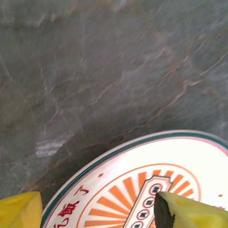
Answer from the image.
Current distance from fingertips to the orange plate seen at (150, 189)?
7.8 cm
